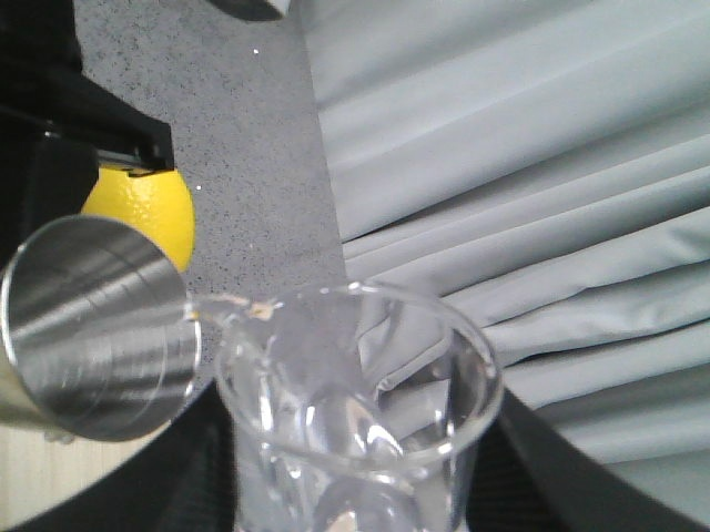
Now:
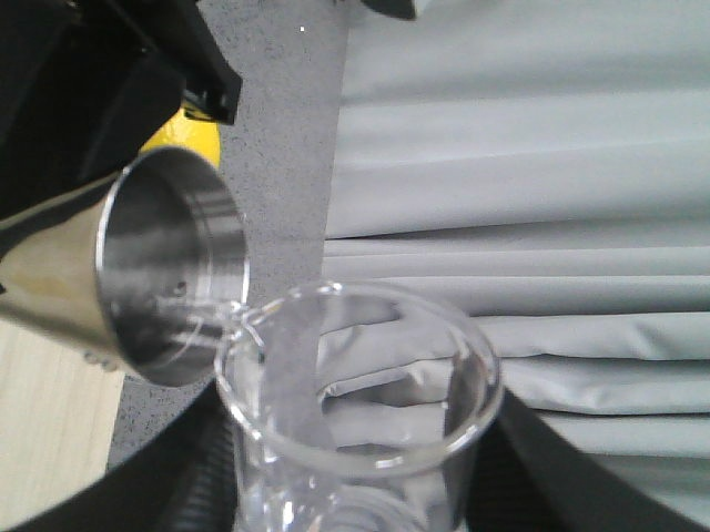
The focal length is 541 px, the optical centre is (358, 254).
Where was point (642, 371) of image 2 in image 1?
[692, 276]
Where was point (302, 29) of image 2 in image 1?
[255, 51]
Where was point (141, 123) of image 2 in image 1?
[59, 201]
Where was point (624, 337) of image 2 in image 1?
[662, 248]
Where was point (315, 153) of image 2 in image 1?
[306, 164]
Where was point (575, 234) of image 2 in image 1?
[584, 160]
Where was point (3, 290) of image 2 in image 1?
moved
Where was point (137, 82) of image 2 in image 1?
[35, 166]
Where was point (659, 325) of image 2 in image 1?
[694, 224]
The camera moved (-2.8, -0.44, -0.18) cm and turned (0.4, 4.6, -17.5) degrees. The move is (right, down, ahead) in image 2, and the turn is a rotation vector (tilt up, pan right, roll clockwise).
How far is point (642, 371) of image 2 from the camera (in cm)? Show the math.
Match in image 1: (692, 276)
Lens distortion: small
With the camera's turn undone = (692, 276) rotated by (-0.4, -4.6, 17.5) degrees = (614, 368)
Parallax in x = 614 - 642 = -28 px
Pixels from centre = 614 - 358 = 256 px
Depth = (focal length · move right - pixels from centre · move ahead) / parallax = (541 · (-2.8) - 256 · (-0.18)) / (-28) = (-1514.8 - (-46.08)) / (-28) = -1468.72 / (-28) = 52.5 cm
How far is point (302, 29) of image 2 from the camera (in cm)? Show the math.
Match in image 1: (255, 51)
Lens distortion: small
With the camera's turn undone = (255, 51) rotated by (-0.4, -4.6, 17.5) degrees = (277, 24)
Parallax in x = 277 - 302 = -25 px
Pixels from centre = 277 - 358 = -81 px
Depth = (focal length · move right - pixels from centre · move ahead) / parallax = (541 · (-2.8) - (-81) · (-0.18)) / (-25) = (-1514.8 - 14.58) / (-25) = -1529.38 / (-25) = 61.2 cm
